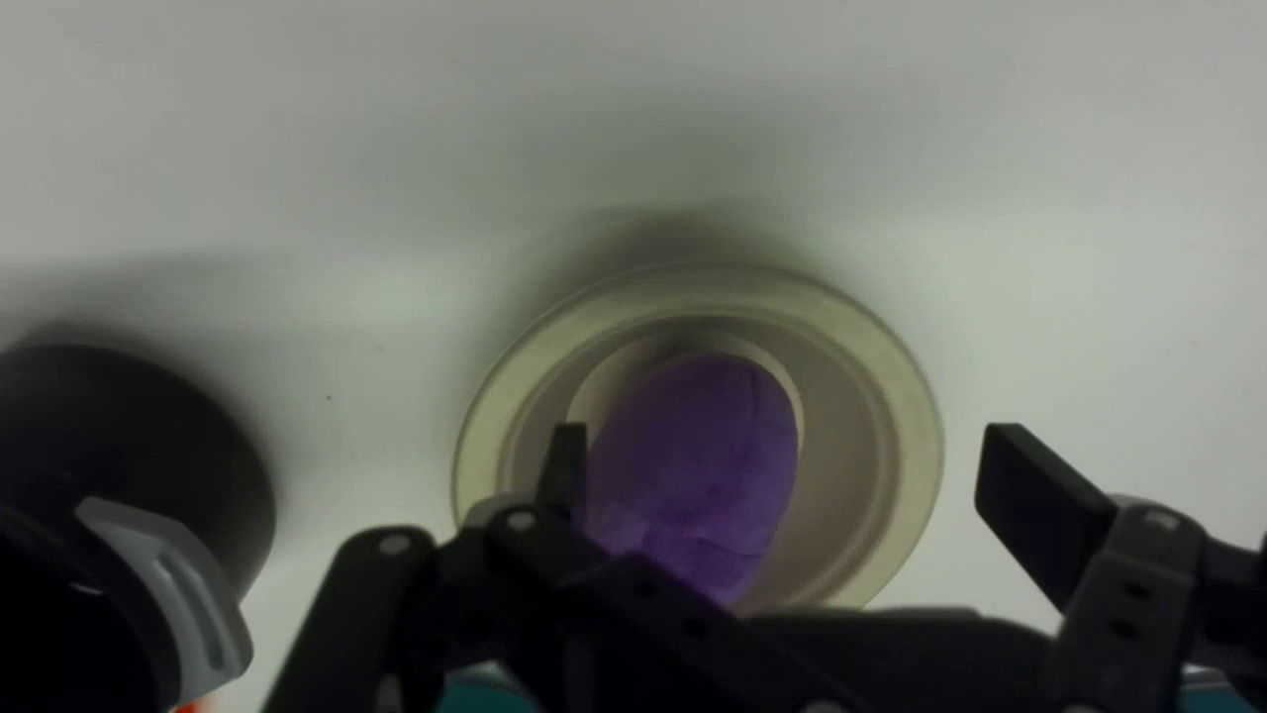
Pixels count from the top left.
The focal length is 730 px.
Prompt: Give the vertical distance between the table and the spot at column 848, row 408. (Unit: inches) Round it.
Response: 1

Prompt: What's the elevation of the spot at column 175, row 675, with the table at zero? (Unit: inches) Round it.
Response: 4

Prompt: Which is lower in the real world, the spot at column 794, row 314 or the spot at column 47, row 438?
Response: spot at column 794, row 314

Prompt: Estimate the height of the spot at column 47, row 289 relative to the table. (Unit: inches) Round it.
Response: 0

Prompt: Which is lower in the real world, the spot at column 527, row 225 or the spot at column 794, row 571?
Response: spot at column 527, row 225

